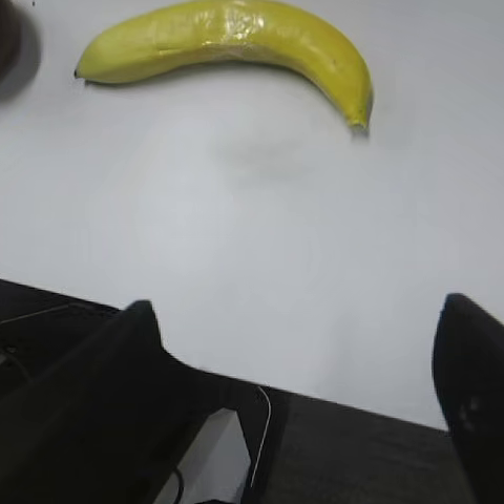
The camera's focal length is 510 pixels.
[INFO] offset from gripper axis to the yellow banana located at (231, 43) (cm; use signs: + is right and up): [-3, 5]
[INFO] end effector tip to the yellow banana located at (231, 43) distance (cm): 22
